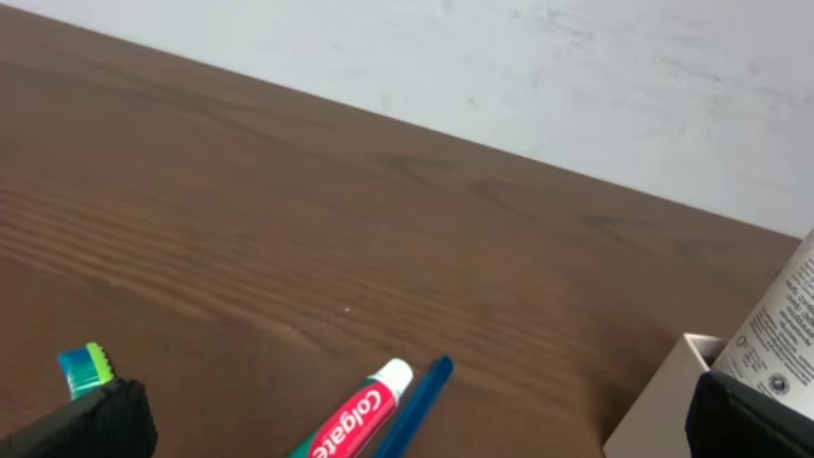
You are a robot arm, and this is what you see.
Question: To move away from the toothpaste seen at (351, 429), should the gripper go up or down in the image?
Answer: up

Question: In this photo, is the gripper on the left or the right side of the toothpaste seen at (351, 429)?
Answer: right

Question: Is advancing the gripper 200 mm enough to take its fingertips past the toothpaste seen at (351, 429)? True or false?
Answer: True.

